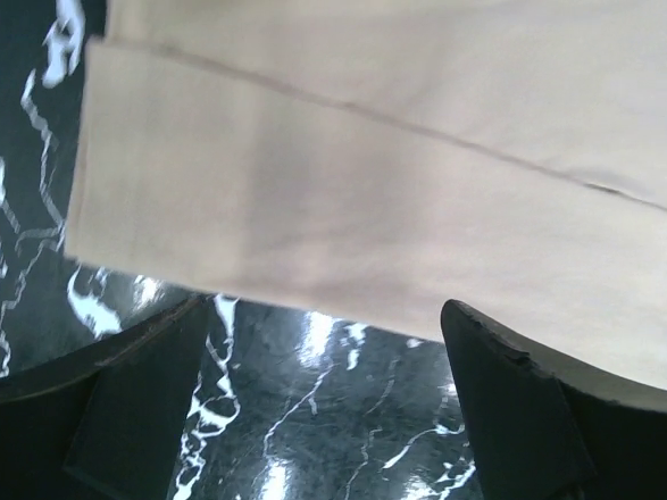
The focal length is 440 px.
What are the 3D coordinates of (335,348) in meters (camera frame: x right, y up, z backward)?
(0.001, -0.050, -0.226)

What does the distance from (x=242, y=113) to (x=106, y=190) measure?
0.07 m

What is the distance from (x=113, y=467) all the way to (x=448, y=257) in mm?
170

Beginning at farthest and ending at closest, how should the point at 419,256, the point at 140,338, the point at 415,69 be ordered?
the point at 419,256 > the point at 415,69 > the point at 140,338

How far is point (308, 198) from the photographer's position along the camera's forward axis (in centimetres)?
20.5

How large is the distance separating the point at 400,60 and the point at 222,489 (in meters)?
0.24

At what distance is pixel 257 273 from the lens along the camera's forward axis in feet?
0.69

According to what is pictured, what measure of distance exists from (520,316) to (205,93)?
0.19m

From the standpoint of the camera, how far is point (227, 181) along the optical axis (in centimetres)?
19.9

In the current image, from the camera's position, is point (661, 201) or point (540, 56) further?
point (661, 201)

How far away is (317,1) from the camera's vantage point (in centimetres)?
18.4

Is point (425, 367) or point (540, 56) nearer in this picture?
point (540, 56)

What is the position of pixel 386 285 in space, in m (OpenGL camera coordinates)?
(0.026, -0.018, -0.220)

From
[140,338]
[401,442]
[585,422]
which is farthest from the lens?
[401,442]

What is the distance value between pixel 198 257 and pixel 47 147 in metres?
0.08

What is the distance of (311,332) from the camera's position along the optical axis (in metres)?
0.22

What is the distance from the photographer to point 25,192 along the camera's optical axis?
7.57 inches

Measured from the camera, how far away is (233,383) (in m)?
0.23

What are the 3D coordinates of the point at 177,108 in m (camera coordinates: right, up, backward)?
(-0.067, 0.061, -0.190)

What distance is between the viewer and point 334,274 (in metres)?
0.21

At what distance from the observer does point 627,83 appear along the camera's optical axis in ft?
0.67

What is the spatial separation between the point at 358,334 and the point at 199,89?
0.14 meters

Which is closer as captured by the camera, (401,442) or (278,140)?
(278,140)
